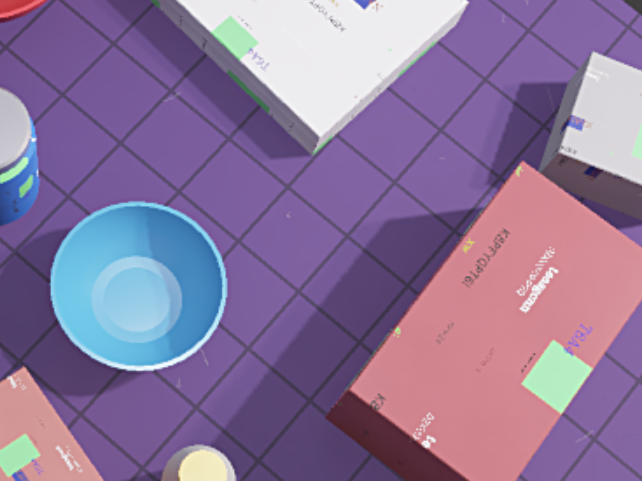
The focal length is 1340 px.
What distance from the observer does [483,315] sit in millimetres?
913

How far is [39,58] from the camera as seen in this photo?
3.344ft

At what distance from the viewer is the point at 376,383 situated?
0.884m

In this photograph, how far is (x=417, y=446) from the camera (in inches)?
34.82

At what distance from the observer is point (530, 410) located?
2.941 feet

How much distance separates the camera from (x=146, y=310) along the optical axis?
965mm

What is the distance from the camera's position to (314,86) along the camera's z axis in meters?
1.010

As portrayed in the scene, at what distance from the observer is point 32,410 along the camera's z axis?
83.8 cm

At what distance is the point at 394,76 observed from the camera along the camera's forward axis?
104.7cm
